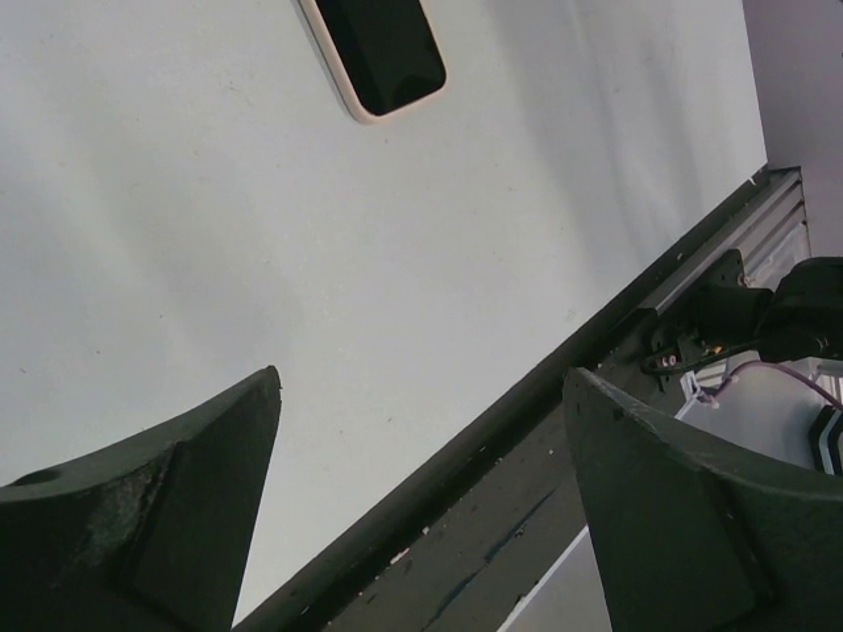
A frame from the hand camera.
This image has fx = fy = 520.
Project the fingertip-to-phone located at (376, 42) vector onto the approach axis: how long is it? 9.2 in
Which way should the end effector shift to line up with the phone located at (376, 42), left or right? left
